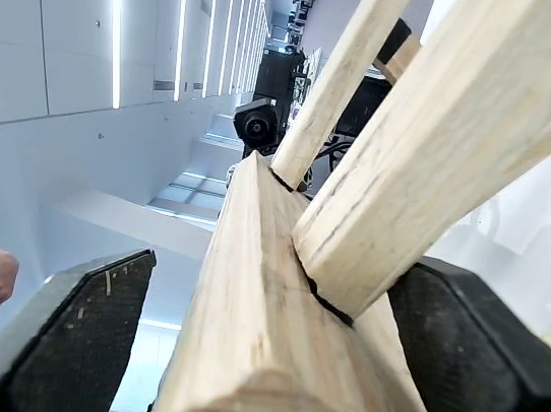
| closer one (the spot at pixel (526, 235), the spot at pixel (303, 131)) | The spot at pixel (303, 131) |
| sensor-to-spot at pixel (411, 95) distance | 6.7 cm |
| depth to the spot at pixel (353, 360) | 6.9 cm |
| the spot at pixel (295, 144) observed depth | 17.6 cm |
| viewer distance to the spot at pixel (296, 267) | 8.0 cm |
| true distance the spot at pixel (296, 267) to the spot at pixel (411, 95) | 4.7 cm |
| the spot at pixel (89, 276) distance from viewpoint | 6.8 cm |
